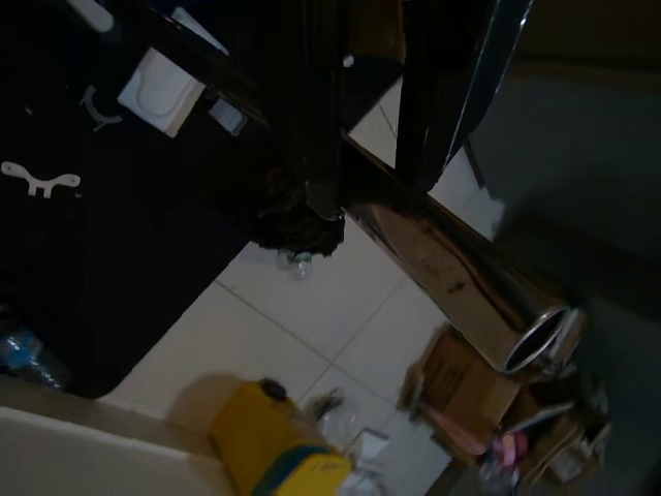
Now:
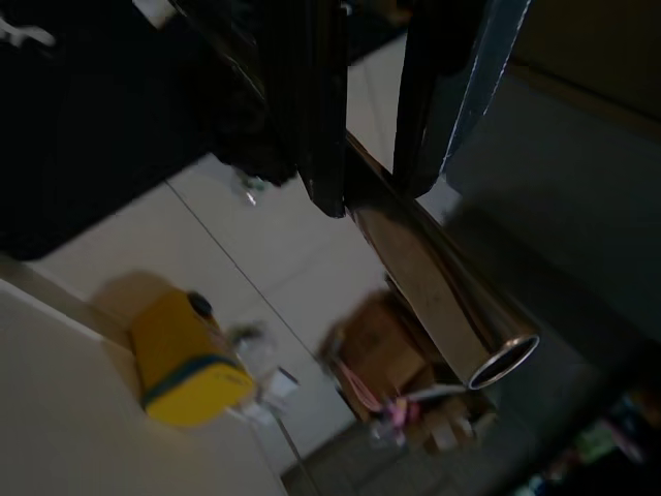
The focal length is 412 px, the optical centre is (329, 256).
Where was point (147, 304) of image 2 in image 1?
[221, 404]
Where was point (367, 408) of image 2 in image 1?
[469, 453]
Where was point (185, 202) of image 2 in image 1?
[236, 294]
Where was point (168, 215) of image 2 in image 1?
[223, 311]
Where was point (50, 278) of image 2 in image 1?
[123, 406]
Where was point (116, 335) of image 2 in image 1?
[199, 445]
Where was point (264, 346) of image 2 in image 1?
[347, 414]
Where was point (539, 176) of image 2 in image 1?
[600, 168]
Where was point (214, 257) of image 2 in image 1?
[276, 339]
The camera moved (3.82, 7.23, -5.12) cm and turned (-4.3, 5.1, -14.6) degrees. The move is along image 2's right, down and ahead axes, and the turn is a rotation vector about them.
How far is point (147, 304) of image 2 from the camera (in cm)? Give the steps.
Same point in image 1: (221, 404)
Lens distortion: small
With the camera's turn undone = (221, 404) rotated by (4.3, -5.1, 14.6) degrees = (153, 338)
Parallax in y = 338 - 304 = 34 px
Pixels from centre = 338 - 256 = 82 px
Depth = (focal length × move down - pixels from centre × move ahead) / parallax = (412 × 7.23 - 82 × (-5.12)) / 34 = (2978.76 - (-419.84)) / 34 = 3398.6 / 34 = 100.0 cm
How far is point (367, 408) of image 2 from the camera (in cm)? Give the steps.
Same point in image 1: (469, 453)
Lens distortion: small
With the camera's turn undone = (469, 453) rotated by (4.3, -5.1, 14.6) degrees = (379, 436)
Parallax in y = 436 - 408 = 28 px
Pixels from centre = 436 - 256 = 180 px
Depth = (focal length × move down - pixels from centre × move ahead) / parallax = (412 × 7.23 - 180 × (-5.12)) / 28 = (2978.76 - (-921.6)) / 28 = 3900.36 / 28 = 139.3 cm
